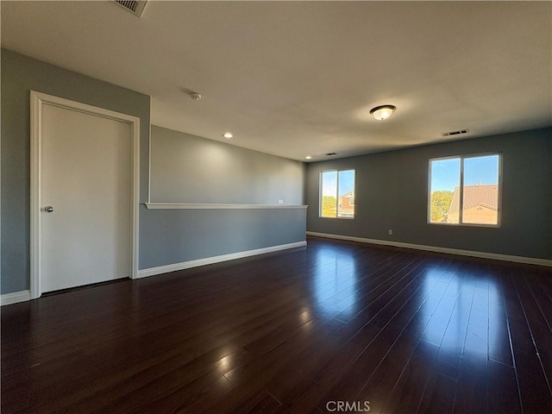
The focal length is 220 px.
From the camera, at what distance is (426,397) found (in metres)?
1.24

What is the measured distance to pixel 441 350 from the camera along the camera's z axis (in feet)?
5.39

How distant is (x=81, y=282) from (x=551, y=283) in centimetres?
629

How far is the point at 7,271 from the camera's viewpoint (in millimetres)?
2227

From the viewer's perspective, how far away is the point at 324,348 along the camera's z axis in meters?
1.64

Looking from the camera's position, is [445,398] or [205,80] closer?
[445,398]

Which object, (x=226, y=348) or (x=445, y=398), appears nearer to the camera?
(x=445, y=398)

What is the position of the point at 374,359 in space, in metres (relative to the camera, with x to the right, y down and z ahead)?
(0.68, 1.06, 1.54)

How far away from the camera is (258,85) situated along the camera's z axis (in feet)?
9.23

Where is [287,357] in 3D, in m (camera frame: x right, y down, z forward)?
(0.08, 1.04, 1.54)

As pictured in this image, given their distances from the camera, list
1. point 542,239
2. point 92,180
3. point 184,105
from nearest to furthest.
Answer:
point 92,180 < point 184,105 < point 542,239

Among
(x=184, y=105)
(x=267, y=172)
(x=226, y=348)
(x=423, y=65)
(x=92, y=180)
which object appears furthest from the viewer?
(x=267, y=172)

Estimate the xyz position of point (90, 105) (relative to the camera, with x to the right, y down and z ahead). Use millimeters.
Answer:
(-2241, -1222, 2670)

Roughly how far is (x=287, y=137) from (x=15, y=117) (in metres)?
4.06

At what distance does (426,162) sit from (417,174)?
0.33 m

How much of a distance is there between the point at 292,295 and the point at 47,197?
2990 millimetres

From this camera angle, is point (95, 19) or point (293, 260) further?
point (293, 260)

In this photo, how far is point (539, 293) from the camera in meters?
2.74

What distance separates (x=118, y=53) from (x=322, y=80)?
218 cm

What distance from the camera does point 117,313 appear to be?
2.12 m

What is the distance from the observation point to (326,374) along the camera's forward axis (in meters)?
1.38

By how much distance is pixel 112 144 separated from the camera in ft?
9.55

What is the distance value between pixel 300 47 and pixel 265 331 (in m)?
2.58
